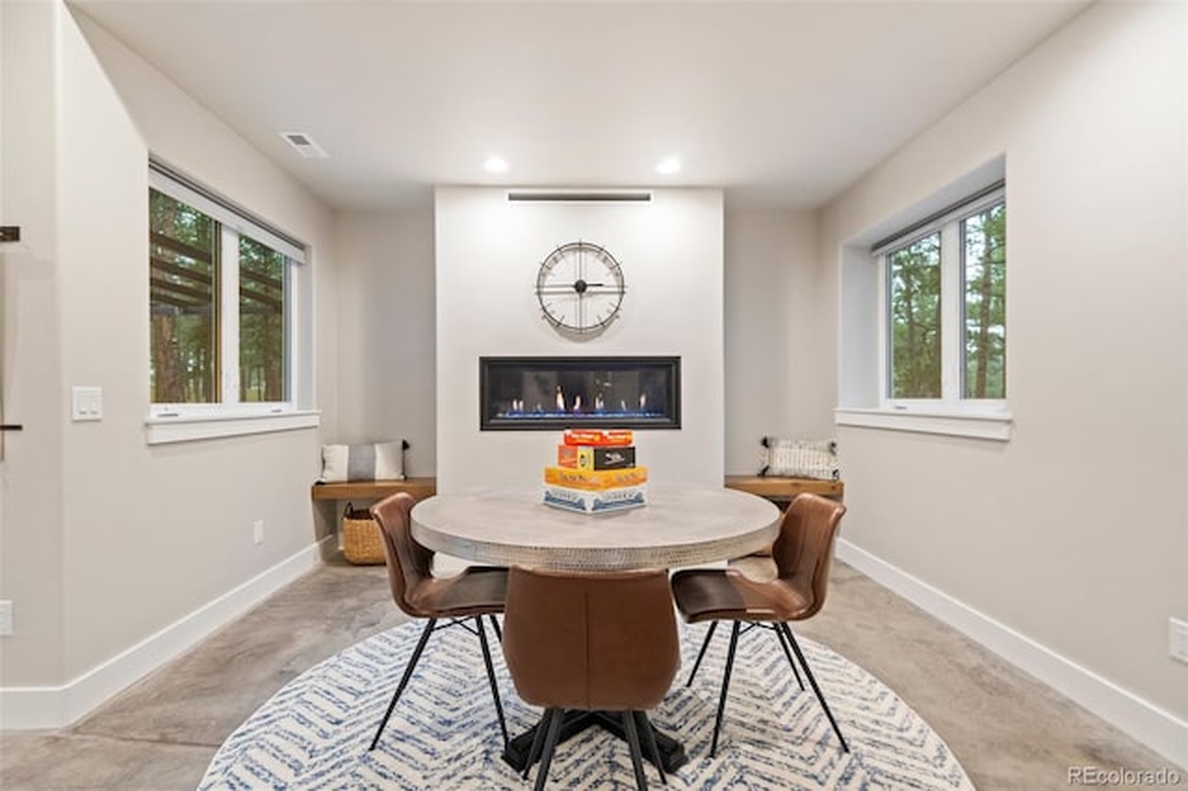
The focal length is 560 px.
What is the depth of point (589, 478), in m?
1.751
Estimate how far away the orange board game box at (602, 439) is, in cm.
177.1
